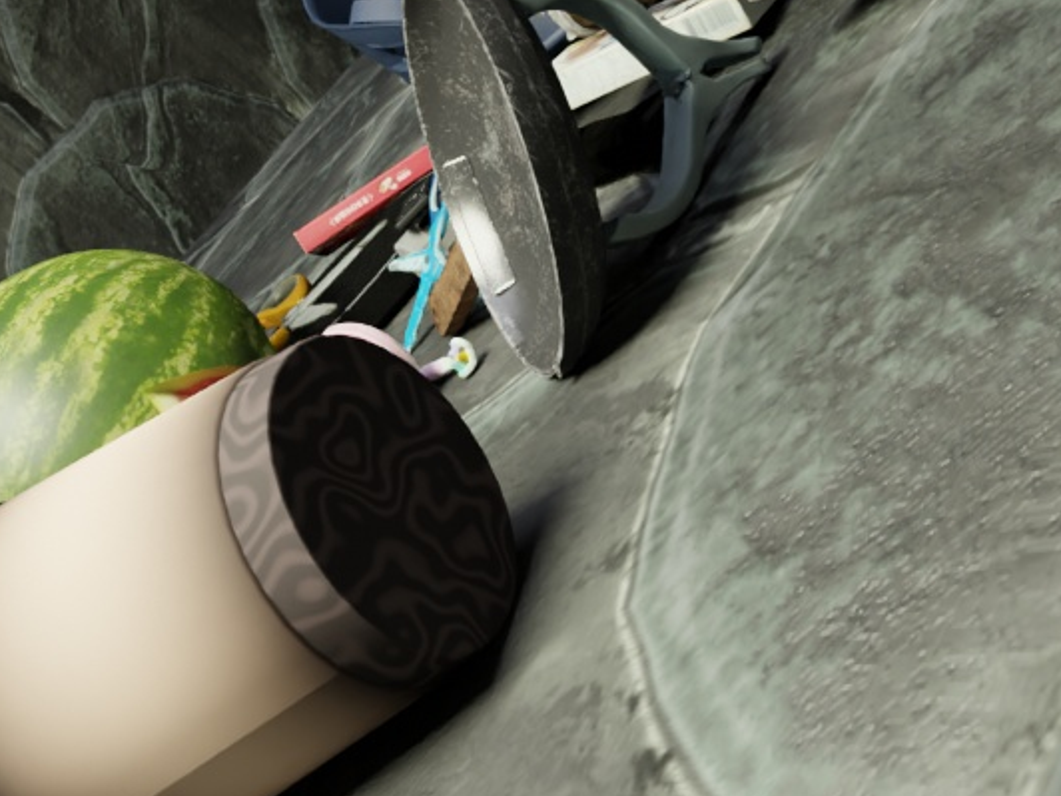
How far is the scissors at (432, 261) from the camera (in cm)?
113.1
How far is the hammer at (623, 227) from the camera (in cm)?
111.2
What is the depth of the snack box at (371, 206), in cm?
148.3
